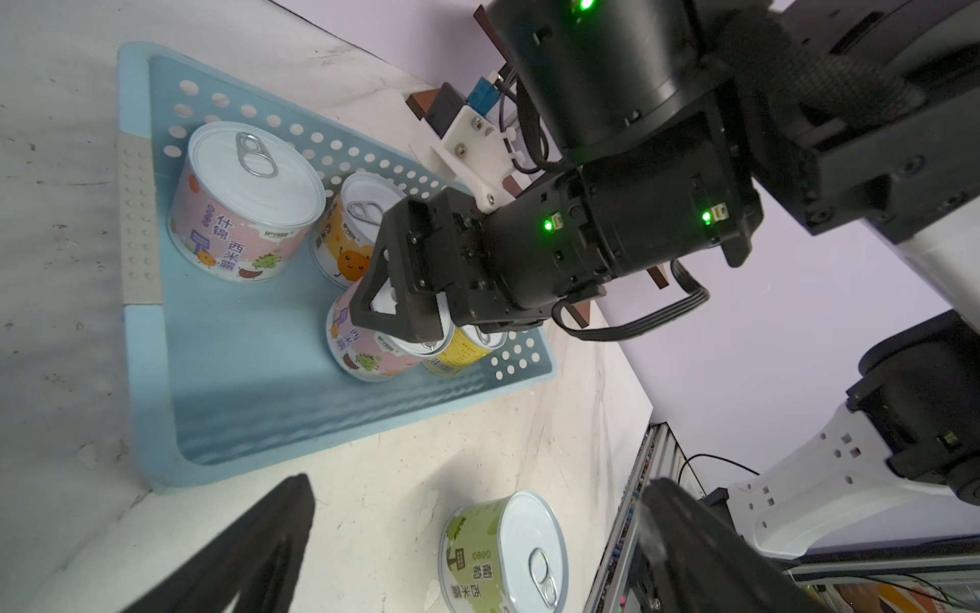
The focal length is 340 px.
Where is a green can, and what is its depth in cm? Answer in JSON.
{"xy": [505, 554], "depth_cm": 22.3}
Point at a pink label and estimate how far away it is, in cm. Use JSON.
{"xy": [243, 250], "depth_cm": 21.1}
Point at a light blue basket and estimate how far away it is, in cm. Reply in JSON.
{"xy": [256, 403], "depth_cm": 21.2}
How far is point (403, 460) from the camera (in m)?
0.27
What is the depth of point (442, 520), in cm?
27.0
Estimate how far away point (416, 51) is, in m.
0.55
